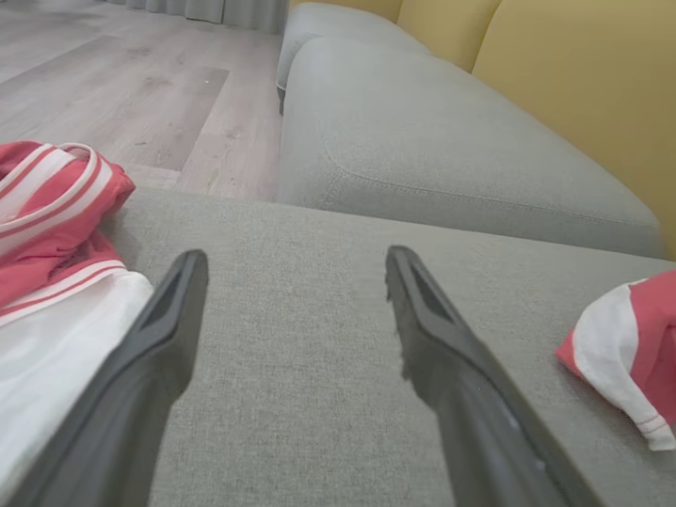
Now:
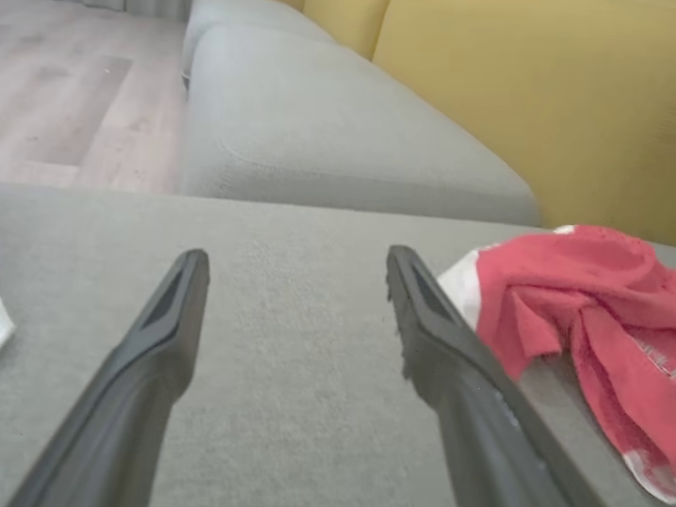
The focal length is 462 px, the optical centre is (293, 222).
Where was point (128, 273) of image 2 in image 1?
[263, 282]
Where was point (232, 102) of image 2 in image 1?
[337, 115]
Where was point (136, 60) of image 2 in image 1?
[233, 71]
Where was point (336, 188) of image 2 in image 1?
[444, 206]
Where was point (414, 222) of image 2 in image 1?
[534, 247]
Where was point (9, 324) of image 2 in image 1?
hidden
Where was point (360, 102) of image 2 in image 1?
[466, 118]
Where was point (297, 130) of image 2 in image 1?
[405, 145]
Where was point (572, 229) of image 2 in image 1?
out of view
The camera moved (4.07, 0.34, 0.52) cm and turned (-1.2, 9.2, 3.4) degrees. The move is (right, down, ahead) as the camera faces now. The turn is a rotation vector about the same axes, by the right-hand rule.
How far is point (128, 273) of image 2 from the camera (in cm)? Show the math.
Match in image 1: (263, 282)
Lens distortion: small
With the camera's turn undone = (263, 282) rotated by (1.2, -9.2, -3.4) degrees = (191, 277)
Disparity in x = 191 - 128 = 63 px
Pixels from centre = 191 - 293 = -102 px
Depth = (focal length * move right - pixels from centre * move ahead) / disparity = (462 * 4.07 - (-102) * 0.52) / 63 = (1880.34 - (-53.04)) / 63 = 1933.38 / 63 = 30.7 cm
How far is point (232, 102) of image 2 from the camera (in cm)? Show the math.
Match in image 1: (337, 115)
Lens distortion: small
With the camera's turn undone = (337, 115) rotated by (1.2, -9.2, -3.4) degrees = (256, 105)
Disparity in x = 256 - 232 = 24 px
Pixels from centre = 256 - 293 = -37 px
Depth = (focal length * move right - pixels from centre * move ahead) / disparity = (462 * 4.07 - (-37) * 0.52) / 24 = (1880.34 - (-19.24)) / 24 = 1899.58 / 24 = 79.1 cm
